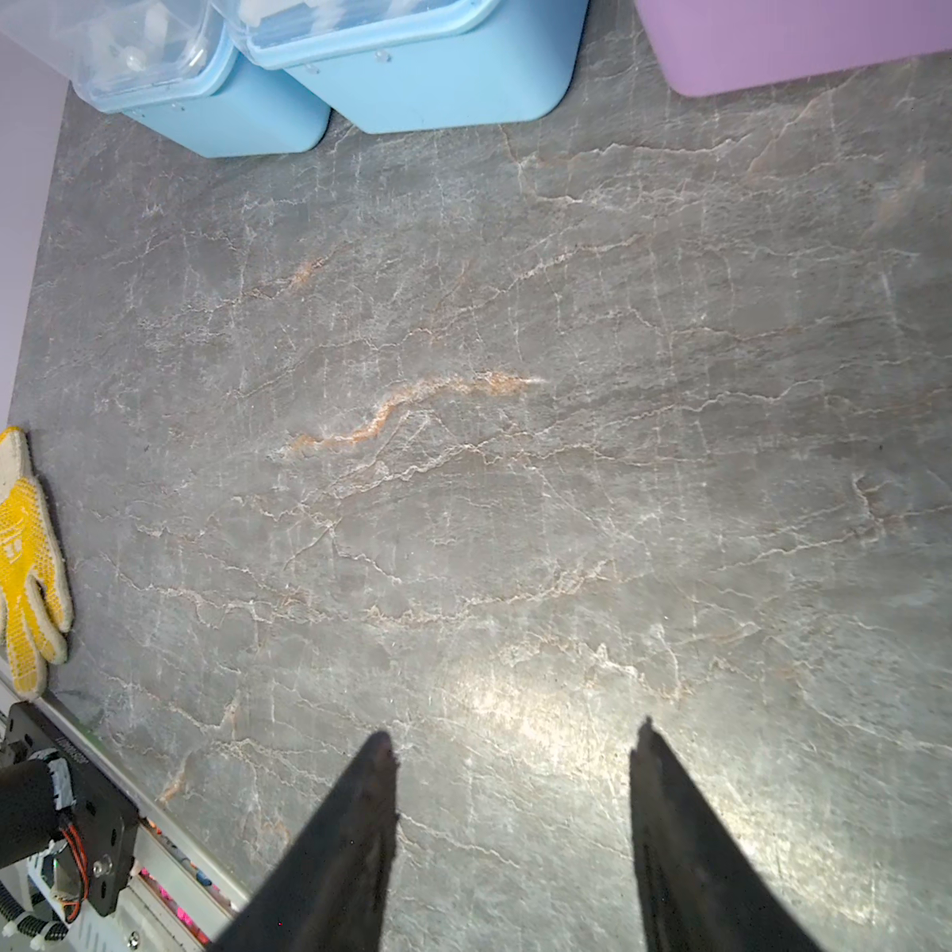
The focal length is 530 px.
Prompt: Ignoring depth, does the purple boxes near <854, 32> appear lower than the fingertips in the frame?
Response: No.

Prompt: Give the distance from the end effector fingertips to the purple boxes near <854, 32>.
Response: The fingertips are 0.232 m from the purple boxes near <854, 32>.

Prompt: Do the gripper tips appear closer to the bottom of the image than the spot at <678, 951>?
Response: No.

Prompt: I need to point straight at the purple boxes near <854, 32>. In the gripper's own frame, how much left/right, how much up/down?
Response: The in-plane displacement from the gripper axis to the purple boxes near <854, 32> amounts to 0.114 m to the right and 0.128 m up.

